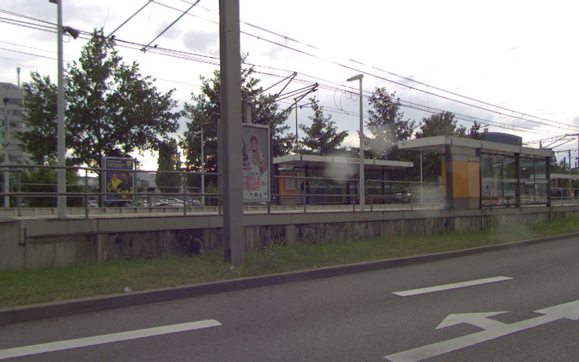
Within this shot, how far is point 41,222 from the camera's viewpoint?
6.80 metres

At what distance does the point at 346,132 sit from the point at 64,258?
39020mm

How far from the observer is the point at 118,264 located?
6.85 metres

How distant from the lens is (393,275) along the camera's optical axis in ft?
24.9

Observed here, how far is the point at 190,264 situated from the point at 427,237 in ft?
24.6

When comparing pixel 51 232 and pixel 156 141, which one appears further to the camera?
pixel 156 141

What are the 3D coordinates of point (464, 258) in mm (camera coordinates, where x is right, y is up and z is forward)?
(4012, -1721, 9781)

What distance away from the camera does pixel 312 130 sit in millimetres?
44780

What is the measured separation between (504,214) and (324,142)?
80.5 ft

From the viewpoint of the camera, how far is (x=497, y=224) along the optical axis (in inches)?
636

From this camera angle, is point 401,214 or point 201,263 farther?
point 401,214

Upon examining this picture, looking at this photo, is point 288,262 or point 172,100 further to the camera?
point 172,100

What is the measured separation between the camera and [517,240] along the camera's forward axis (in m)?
13.4

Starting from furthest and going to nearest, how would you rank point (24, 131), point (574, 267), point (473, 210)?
point (24, 131) > point (473, 210) > point (574, 267)

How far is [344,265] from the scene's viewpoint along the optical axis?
26.6 feet

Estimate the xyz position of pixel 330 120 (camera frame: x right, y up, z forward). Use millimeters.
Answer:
(4543, 6515, 46889)

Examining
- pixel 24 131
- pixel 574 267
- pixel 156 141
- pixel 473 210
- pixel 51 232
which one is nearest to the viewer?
pixel 51 232

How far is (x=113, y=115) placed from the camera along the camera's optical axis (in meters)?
27.4

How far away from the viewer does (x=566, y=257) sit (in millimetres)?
10037

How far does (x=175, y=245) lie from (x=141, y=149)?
2627 centimetres

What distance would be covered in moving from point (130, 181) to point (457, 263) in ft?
46.3

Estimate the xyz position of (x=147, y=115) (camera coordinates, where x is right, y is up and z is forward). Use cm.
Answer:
(-1014, 446, 2910)

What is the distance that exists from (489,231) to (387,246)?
6.08m
